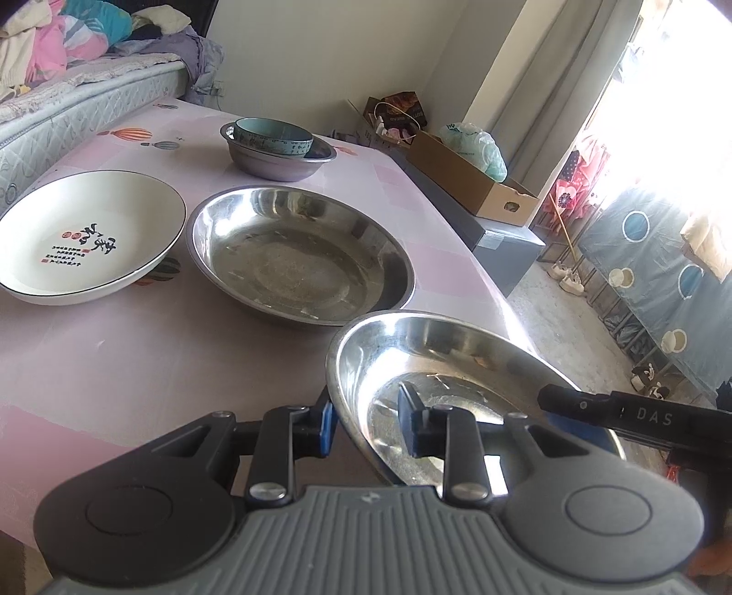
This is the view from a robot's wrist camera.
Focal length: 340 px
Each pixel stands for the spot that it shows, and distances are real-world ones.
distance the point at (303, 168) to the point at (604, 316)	2.339m
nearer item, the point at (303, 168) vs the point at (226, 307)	The point at (226, 307)
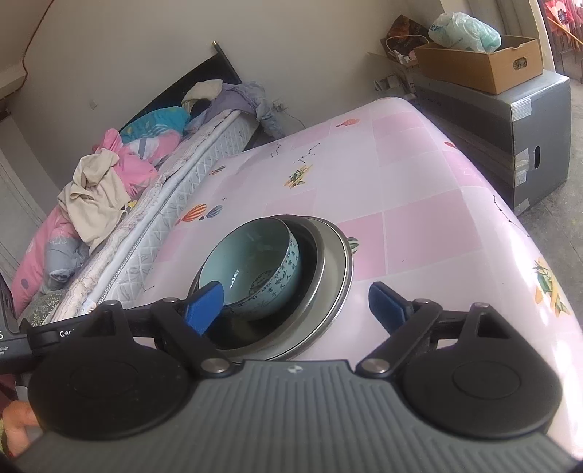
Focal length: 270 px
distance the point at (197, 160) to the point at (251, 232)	0.981m
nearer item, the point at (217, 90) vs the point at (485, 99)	The point at (485, 99)
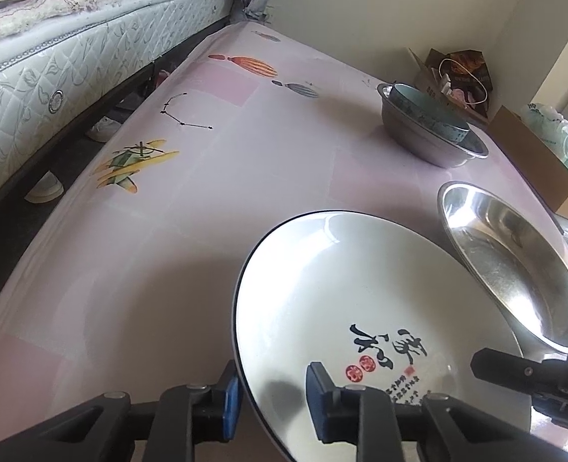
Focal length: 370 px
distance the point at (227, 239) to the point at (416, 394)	0.142m
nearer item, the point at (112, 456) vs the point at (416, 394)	The point at (112, 456)
